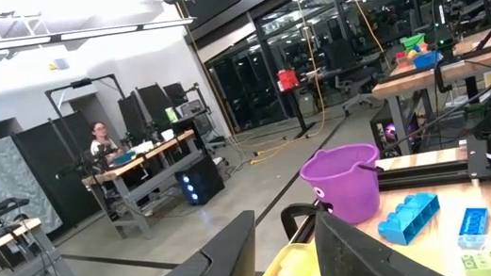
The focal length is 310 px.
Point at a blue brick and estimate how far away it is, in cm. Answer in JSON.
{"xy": [405, 221], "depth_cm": 54.5}
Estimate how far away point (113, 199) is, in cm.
371.7
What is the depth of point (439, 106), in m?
2.727
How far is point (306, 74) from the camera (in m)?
4.909
